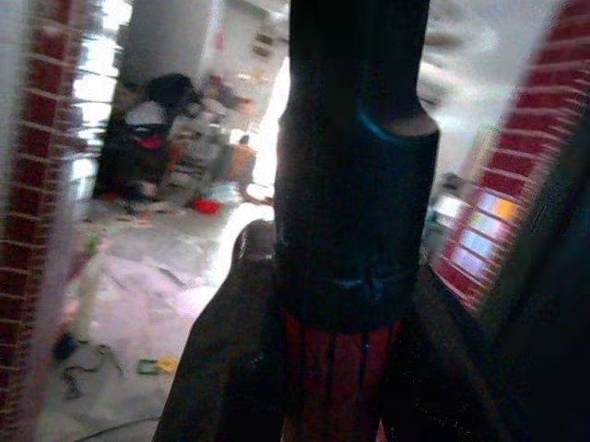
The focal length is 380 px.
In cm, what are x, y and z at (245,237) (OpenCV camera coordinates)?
(-1.2, 0.4, 8.2)

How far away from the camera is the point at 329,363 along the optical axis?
6.2cm

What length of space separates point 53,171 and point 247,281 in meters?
0.624

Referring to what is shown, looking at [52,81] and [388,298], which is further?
[52,81]

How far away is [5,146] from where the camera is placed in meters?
0.540

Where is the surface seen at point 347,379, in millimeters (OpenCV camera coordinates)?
(8, 27, 63)

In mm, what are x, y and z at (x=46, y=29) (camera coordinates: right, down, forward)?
(-337, -254, 501)

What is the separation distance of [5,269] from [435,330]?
2.409 feet

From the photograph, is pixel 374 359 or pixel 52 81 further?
pixel 52 81

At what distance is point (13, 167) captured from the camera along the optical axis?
0.552 metres

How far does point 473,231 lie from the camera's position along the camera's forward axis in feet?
3.047

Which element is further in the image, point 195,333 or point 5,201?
point 5,201

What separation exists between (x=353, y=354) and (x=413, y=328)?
0.011 meters

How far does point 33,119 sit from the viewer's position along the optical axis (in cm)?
53.5

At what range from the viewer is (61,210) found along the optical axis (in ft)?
1.999

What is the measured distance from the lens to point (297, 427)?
71 millimetres

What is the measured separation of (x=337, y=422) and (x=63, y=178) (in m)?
0.645

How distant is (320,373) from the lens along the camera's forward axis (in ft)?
0.206

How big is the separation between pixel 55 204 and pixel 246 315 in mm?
647

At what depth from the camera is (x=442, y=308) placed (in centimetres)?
6.2
